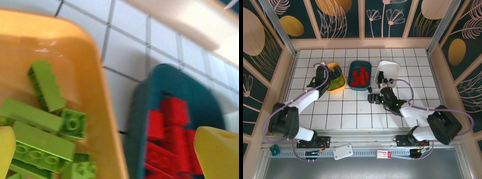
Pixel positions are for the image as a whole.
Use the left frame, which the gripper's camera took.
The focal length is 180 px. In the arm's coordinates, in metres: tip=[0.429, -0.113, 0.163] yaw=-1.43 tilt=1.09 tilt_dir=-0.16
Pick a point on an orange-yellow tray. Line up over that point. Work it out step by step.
Orange-yellow tray: at (93, 77)
Where the gripper would land: (50, 154)
Gap right in the image ≈ 0.042 m
Gap up in the image ≈ 0.093 m
Image right, in the arm's axes = (cos(yaw), sin(yaw)) = (cos(-1.43), sin(-1.43)) = (0.140, -0.990)
Image up, in the arm's axes = (-sin(yaw), cos(yaw)) = (0.990, 0.140)
Move = gap right × image right + gap up × image up = 0.042 × (0.140, -0.990) + 0.093 × (0.990, 0.140) = (0.098, -0.029) m
Goal = tip + move = (0.429, -0.113) + (0.098, -0.029) = (0.527, -0.142) m
Length of the move = √(0.098² + (-0.029)²) = 0.102 m
Lined up before the move (within 0.02 m)? 0.102 ≥ 0.02, so no
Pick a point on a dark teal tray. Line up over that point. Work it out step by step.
Dark teal tray: at (148, 95)
Where the gripper would land: (50, 154)
Gap right in the image ≈ 0.116 m
Gap up in the image ≈ 0.076 m
Image right, in the arm's axes = (cos(yaw), sin(yaw)) = (cos(-1.43), sin(-1.43)) = (0.140, -0.990)
Image up, in the arm's axes = (-sin(yaw), cos(yaw)) = (0.990, 0.140)
Move = gap right × image right + gap up × image up = 0.116 × (0.140, -0.990) + 0.076 × (0.990, 0.140) = (0.091, -0.104) m
Goal = tip + move = (0.429, -0.113) + (0.091, -0.104) = (0.520, -0.217) m
Length of the move = √(0.091² + (-0.104)²) = 0.138 m
Lined up before the move (within 0.02 m)? 0.138 ≥ 0.02, so no
